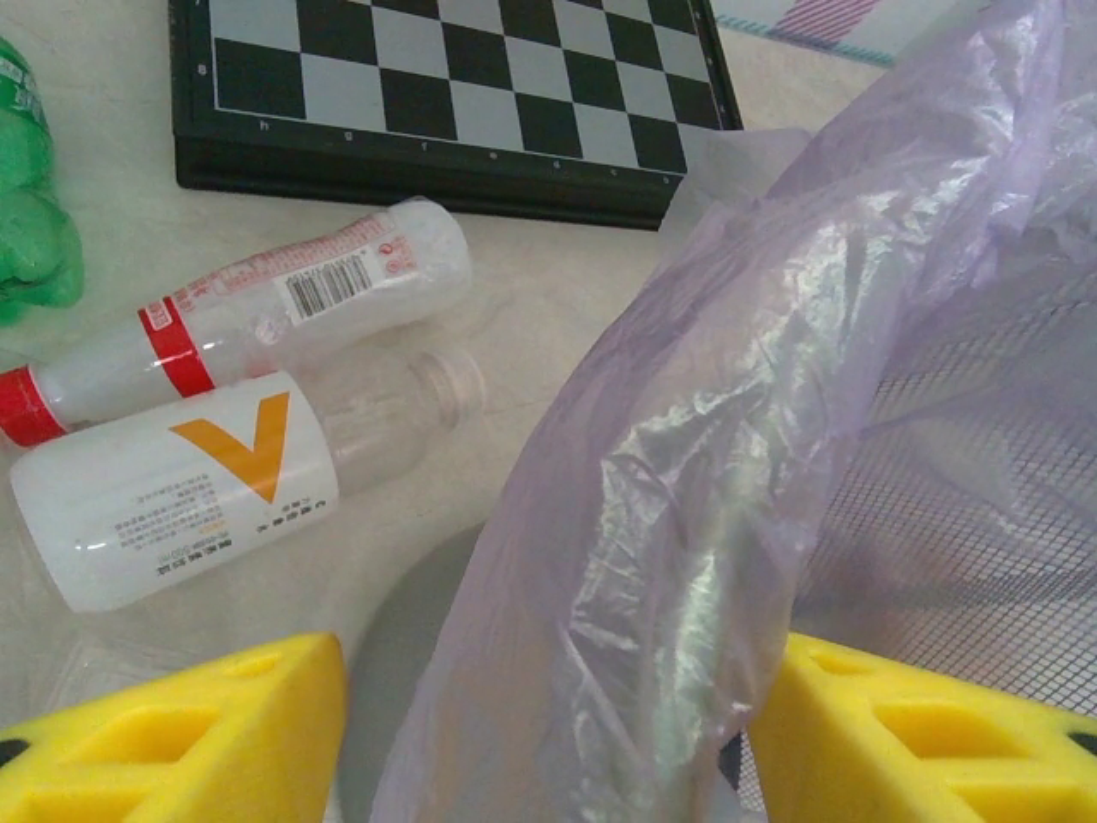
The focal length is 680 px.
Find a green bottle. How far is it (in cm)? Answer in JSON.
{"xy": [40, 240], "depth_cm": 25.7}
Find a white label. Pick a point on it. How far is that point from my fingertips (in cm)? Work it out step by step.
Where the fingertips would meet: pixel (544, 668), depth ~ 9.3 cm
White label: pixel (139, 504), depth ~ 23.0 cm
Ahead = object depth - fingertip depth = 23.0 - 9.3 = 13.7 cm
Right of the fingertips ~ -13.9 cm
Down from the fingertips ~ -0.4 cm
Total distance = sqrt(ahead**2 + right**2 + down**2) = sqrt(13.7**2 + (-13.9)**2 + (-0.4)**2) = 19.5 cm
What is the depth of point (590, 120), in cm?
41.1
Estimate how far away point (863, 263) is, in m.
0.09
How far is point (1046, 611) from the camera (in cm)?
23.1
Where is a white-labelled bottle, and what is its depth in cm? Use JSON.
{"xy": [287, 307], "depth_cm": 28.4}
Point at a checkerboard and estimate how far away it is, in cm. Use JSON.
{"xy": [569, 110], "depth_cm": 40.6}
